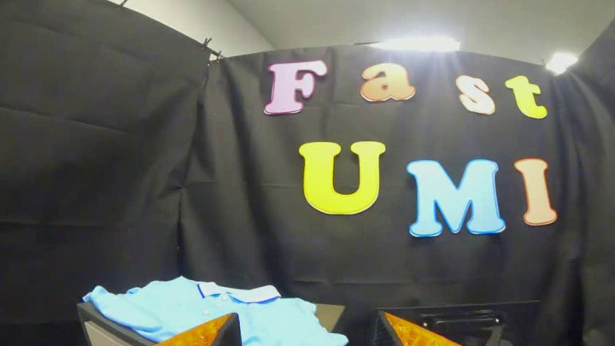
the light blue polo shirt at [273, 334] distance to camera ... 29 cm
measured depth of the spot at [350, 137] ... 112 cm
closest between the spot at [184, 20] and the spot at [174, 122] ... The spot at [174, 122]
depth of the spot at [333, 25] ... 235 cm
depth to the spot at [419, 26] ... 210 cm
farther of the spot at [278, 263] and the spot at [137, 255] ... The spot at [278, 263]
3D dist the light blue polo shirt at [273, 334] to the spot at [278, 263] ... 72 cm
